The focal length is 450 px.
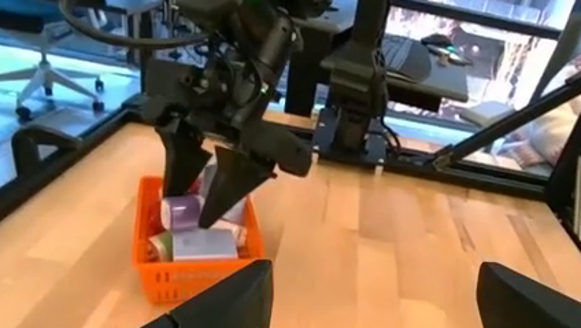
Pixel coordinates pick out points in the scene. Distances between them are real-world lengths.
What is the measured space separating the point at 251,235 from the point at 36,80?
2727 millimetres

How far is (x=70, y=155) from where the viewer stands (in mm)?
607

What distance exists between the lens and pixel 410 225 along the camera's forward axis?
0.600 m

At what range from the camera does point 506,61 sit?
3.279m

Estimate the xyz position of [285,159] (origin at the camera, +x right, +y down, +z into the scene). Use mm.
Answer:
(-3, -3, 377)

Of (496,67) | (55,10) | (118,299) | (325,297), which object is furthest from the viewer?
(496,67)

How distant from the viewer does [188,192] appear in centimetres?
44.9

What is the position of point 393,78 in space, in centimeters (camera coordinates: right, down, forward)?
(24.2, -19.6, 103.2)

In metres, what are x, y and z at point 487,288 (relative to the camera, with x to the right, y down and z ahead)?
(0.045, 0.028, 0.095)

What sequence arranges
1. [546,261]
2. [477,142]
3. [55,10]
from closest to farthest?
[546,261]
[477,142]
[55,10]

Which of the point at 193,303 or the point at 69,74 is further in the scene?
the point at 69,74

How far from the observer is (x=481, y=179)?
28.84 inches

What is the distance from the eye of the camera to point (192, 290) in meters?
0.406

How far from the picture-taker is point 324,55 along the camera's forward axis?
1.086 metres

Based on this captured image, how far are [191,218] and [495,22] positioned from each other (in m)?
3.380

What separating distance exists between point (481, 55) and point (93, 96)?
2.686 meters

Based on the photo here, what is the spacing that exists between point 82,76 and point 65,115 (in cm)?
53.7

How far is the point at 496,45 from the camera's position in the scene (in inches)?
128.09

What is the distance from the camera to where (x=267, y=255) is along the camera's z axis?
0.499 meters

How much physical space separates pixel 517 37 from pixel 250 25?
3418 mm

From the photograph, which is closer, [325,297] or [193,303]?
[193,303]

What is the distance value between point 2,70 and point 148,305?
3.163 meters
